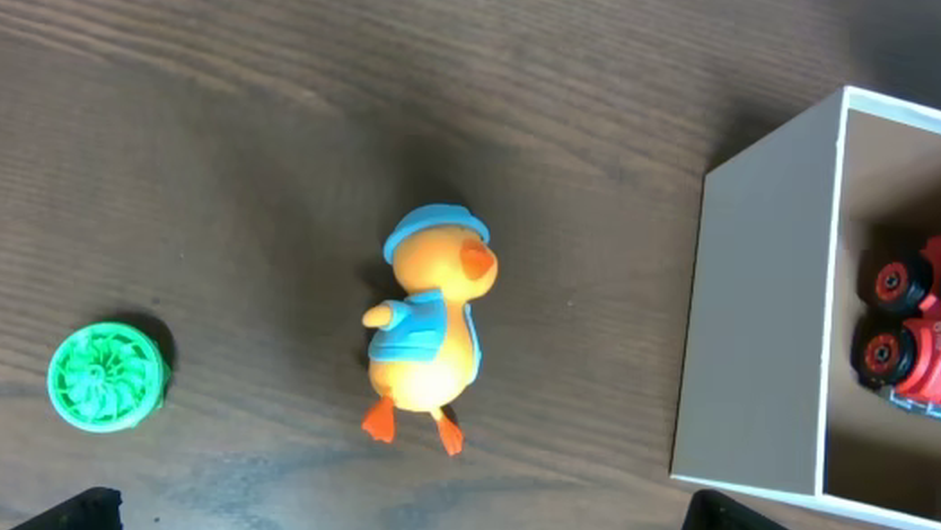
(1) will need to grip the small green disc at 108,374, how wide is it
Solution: 5.2cm
